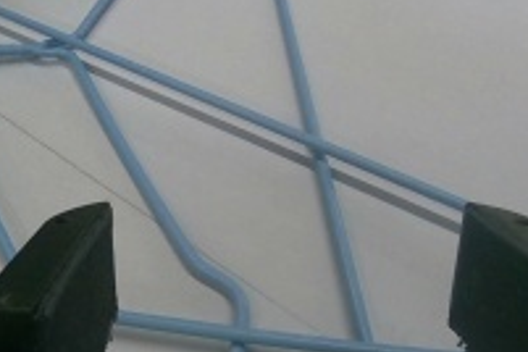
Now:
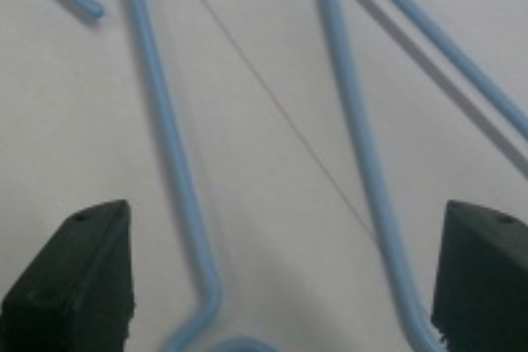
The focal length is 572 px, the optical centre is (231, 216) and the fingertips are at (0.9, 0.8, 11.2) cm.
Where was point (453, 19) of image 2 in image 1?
[182, 71]
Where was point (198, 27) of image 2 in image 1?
out of view
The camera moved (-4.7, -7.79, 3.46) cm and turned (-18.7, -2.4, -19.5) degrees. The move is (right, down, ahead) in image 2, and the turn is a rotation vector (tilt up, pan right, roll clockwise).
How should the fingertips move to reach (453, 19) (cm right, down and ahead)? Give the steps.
Match in image 1: (182, 71)
Lens distortion: small
Without the rotation = (182, 71) rotated by (18.7, 2.4, 19.5) degrees = (294, -156)
Disparity in y = -156 - 19 = -175 px
Pixels from centre = -156 - 216 = -372 px
Depth = (focal length * move down - pixels from centre * move ahead) / disparity = (572 * (-7.79) - (-372) * 3.46) / (-175) = (-4455.88 - (-1287.12)) / (-175) = -3168.76 / (-175) = 18.1 cm
Right of the camera = (x - centre x) * depth / focal length = (453 - 231) * 18.1 / 572 = 7.0 cm
Down from the camera = (y - centre y) * depth / focal length = (19 - 216) * 18.1 / 572 = -6.2 cm
From the fingertips = (right, down, depth) - fingertips = (7.0, -6.2, 18.1) - (0.9, 0.8, 11.2) = (6.1, -7.0, 6.9) cm
Between the fingers? no
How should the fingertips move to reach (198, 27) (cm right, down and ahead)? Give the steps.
Match in image 1: out of view, so can't triangulate
Depth: about 17.4 cm
Right of the camera = (x - centre x) * depth / focal length = (198 - 231) * 17.4 / 572 = -1.0 cm
Down from the camera = (y - centre y) * depth / focal length = (27 - 216) * 17.4 / 572 = -5.7 cm
From the fingertips = (right, down, depth) - fingertips = (-1.0, -5.7, 17.4) - (0.9, 0.8, 11.2) = (-1.9, -6.5, 6.2) cm
Between the fingers? no
